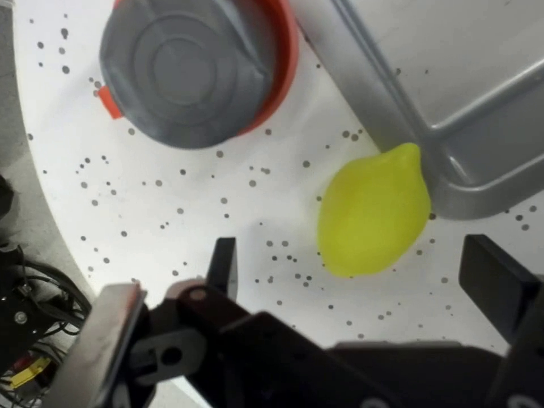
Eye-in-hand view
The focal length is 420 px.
The yellow-green lemon has a width of 43 millimeters.
In camera coordinates, the grey sink has a depth of 172 millimeters.
The yellow-green lemon sits 150 millimeters from the camera.
